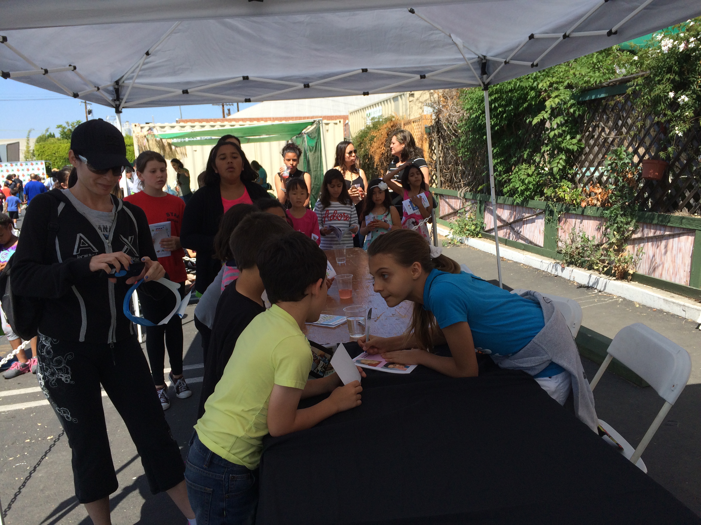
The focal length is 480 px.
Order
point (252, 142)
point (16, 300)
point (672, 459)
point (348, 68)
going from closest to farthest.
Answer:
point (16, 300) < point (672, 459) < point (348, 68) < point (252, 142)

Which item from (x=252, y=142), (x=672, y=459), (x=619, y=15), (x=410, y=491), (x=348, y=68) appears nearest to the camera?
(x=410, y=491)

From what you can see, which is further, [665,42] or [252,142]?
[252,142]

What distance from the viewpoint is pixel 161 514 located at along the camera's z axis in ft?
8.31

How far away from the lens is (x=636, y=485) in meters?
1.19

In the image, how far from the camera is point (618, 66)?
5980mm

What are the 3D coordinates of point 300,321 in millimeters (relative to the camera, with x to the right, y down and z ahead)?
(-165, 195, 1593)

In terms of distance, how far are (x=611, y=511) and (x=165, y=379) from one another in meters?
3.86

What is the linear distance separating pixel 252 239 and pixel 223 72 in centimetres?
351

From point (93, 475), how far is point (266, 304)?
1.08 meters

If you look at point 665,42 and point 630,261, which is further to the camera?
point 630,261

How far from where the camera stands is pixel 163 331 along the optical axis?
3.52 metres

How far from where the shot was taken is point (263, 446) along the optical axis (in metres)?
1.48

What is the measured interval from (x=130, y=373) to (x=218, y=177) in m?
1.80

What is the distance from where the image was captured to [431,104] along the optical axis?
1070 cm

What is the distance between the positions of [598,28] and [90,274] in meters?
3.71

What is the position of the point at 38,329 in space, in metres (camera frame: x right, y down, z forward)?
(-1.24, 0.27, 1.93)

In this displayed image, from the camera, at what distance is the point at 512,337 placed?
1895 millimetres

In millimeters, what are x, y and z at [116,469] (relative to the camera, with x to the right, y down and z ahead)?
(-1427, 1266, 2957)

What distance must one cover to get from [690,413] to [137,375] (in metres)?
3.36

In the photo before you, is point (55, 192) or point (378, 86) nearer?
point (55, 192)

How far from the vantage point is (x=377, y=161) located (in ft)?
41.5

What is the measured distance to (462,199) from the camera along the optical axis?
10.0 m
